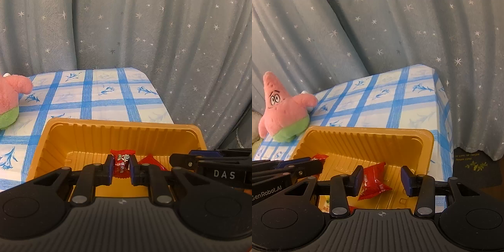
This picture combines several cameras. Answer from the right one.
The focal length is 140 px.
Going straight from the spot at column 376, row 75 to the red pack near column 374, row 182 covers 44.4 cm.
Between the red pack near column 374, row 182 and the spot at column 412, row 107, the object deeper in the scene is the spot at column 412, row 107.
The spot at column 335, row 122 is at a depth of 41.6 cm.
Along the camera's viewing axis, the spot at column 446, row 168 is 21.1 cm out.
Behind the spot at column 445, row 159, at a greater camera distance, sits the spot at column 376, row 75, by 31.8 cm.
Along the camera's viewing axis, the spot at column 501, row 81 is 45.7 cm out.
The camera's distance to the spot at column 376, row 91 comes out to 44.8 cm.
